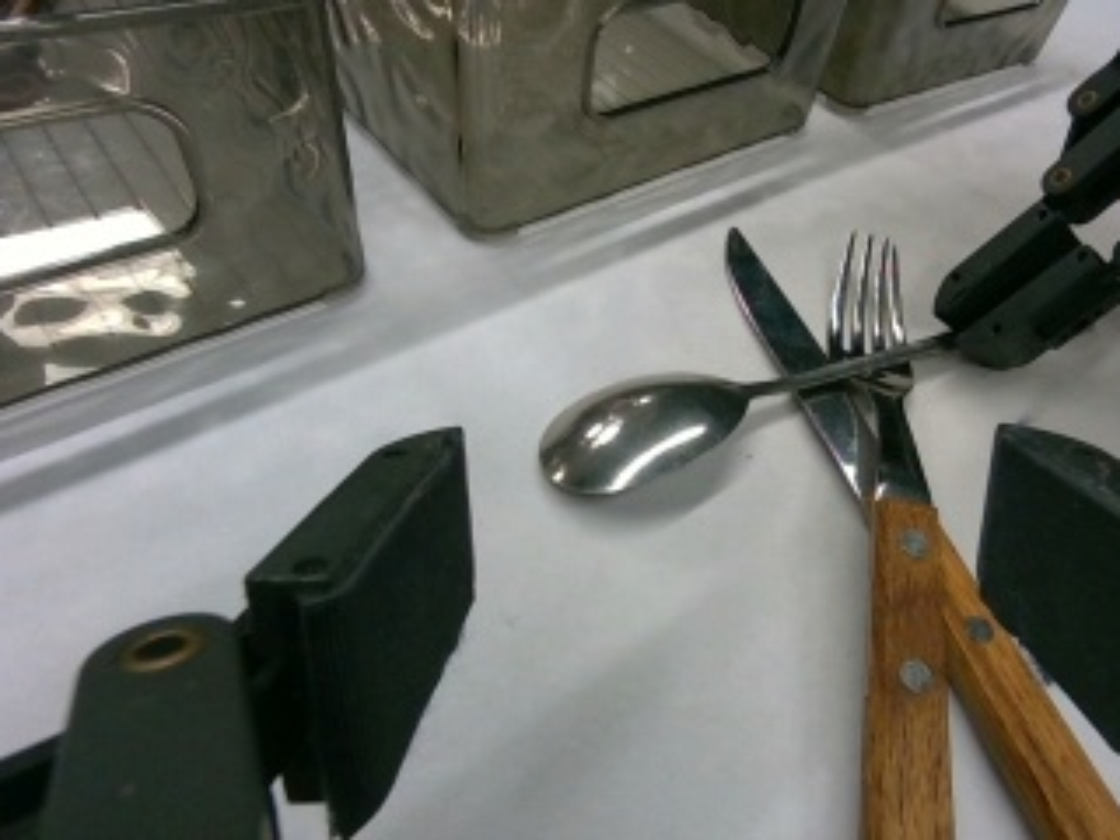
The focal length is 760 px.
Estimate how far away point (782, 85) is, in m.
0.26
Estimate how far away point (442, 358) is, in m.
0.19
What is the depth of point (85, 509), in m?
0.15
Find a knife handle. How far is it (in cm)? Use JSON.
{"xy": [908, 743], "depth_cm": 13.4}
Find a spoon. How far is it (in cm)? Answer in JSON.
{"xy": [638, 428], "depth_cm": 17.8}
